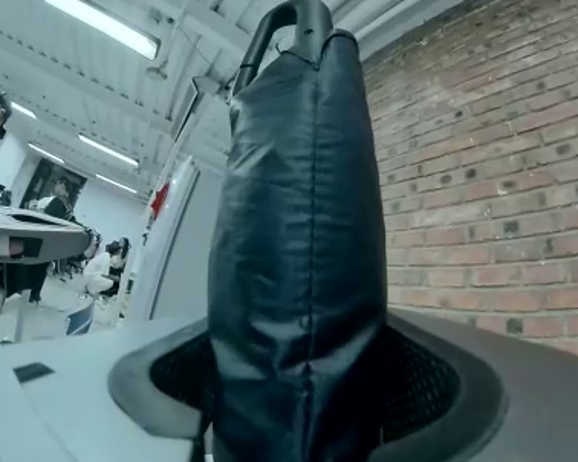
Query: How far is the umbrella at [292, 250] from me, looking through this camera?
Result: Roughly 3.0 in.
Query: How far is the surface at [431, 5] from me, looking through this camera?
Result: Roughly 28.9 in.
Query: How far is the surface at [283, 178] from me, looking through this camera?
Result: Roughly 3.0 in.
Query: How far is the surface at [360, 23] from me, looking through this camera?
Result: Roughly 35.9 in.
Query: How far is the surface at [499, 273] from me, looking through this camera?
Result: Roughly 17.5 in.
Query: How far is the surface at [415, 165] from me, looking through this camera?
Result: Roughly 28.4 in.
